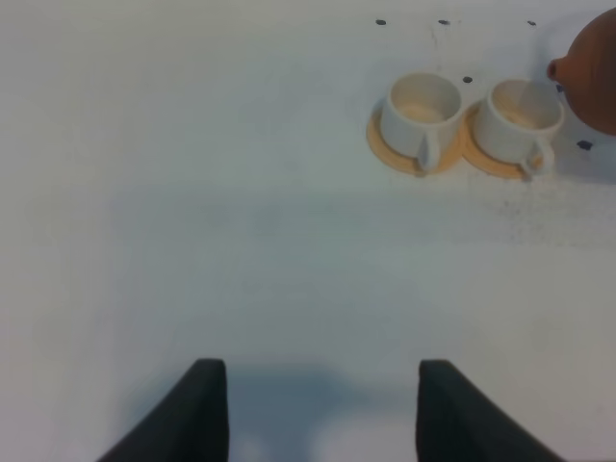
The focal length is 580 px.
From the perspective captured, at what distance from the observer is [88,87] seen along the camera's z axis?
0.437m

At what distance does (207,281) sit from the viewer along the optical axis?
0.351m

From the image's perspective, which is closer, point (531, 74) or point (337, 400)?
point (337, 400)

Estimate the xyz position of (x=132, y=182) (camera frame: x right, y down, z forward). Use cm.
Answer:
(-12.0, -3.5, 39.0)

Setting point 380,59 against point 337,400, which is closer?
point 337,400

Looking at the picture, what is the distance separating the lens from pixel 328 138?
0.430m

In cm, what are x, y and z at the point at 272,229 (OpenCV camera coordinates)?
(-2.6, -0.3, 37.8)

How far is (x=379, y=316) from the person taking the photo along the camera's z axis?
348 mm

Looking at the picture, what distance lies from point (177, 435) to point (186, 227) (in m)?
0.293

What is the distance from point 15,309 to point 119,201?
3.56 inches

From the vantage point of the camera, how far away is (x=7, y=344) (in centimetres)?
31.8

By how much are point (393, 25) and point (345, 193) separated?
0.194m

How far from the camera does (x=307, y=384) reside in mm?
319

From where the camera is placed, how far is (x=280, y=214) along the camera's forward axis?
386 millimetres

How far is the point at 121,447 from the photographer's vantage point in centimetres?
8.6

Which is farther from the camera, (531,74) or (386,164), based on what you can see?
(531,74)

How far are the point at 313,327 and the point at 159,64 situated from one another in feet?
0.824
